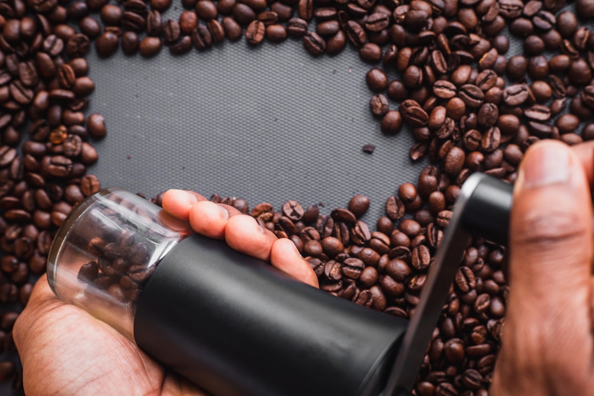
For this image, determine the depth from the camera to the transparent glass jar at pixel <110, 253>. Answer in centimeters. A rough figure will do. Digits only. 25
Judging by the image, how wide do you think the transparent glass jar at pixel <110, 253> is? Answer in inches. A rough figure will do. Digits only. 2
